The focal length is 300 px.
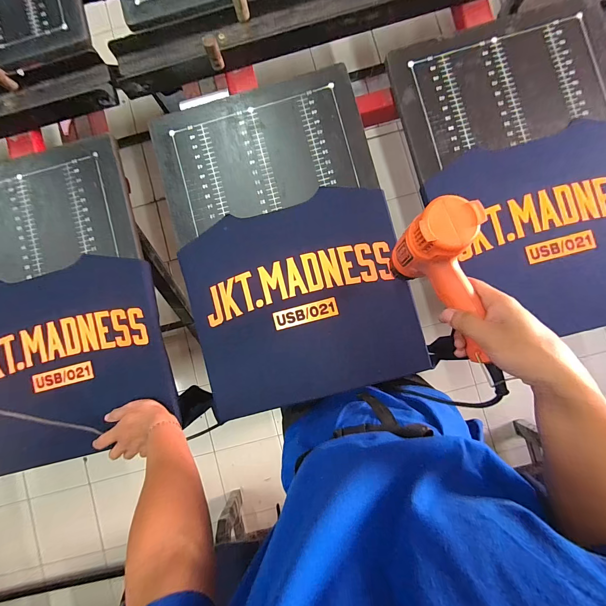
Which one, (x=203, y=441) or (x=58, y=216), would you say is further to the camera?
(x=203, y=441)

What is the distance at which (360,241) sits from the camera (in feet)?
1.86

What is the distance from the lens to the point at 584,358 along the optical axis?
140.9cm

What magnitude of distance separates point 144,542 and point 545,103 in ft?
3.04

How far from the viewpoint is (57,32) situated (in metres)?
0.62

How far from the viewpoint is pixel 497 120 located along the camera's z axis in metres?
0.57

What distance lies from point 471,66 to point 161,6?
625 millimetres

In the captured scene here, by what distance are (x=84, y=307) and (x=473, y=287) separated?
672 millimetres

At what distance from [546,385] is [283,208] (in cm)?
46.9

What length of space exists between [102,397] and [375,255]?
0.59 meters

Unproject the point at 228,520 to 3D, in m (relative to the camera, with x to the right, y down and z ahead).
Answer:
(-0.308, 0.896, 1.252)

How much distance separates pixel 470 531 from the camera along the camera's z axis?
24.1 centimetres

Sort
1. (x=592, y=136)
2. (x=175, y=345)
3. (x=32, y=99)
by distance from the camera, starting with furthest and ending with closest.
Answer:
(x=175, y=345)
(x=32, y=99)
(x=592, y=136)

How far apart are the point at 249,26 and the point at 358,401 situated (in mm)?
758

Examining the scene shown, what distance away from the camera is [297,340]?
57.2 centimetres

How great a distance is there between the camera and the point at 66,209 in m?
0.60

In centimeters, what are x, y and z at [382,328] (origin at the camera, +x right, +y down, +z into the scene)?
(15.0, 4.9, 57.4)

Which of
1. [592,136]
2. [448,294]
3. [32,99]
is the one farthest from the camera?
[32,99]

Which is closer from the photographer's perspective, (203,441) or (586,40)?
(586,40)

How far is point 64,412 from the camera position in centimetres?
59.5

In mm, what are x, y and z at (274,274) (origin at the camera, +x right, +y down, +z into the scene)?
(-54, -53, 573)

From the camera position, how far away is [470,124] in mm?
576
